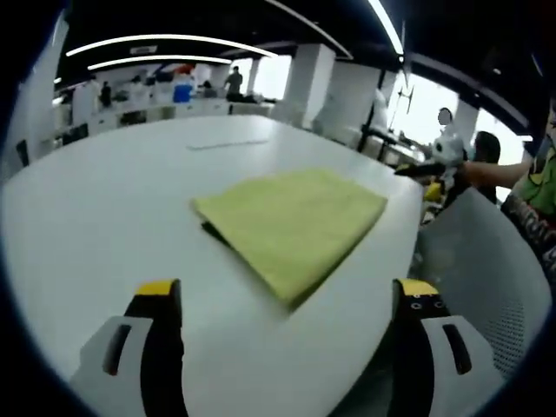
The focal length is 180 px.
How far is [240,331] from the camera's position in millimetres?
138

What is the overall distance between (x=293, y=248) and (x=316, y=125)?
422.6 centimetres

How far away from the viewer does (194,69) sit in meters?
4.565

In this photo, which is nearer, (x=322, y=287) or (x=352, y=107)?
(x=322, y=287)

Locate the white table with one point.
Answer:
[104,218]

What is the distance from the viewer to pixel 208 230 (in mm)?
240

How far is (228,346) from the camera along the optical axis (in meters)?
0.123

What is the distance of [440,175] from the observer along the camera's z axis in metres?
0.321

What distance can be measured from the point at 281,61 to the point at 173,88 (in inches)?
165.70

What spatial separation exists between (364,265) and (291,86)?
4903 mm

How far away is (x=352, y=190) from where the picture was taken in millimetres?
439

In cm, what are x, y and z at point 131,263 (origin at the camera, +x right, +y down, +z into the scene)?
(-18.5, 7.1, 15.7)

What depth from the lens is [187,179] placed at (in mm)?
340

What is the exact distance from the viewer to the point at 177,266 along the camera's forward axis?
179 millimetres

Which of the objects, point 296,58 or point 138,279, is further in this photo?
point 296,58

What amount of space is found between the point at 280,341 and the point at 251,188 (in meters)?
0.270

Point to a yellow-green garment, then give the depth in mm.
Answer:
(291, 224), 283 mm

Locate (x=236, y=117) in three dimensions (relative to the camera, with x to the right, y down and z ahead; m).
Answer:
(-0.316, -0.569, 1.081)
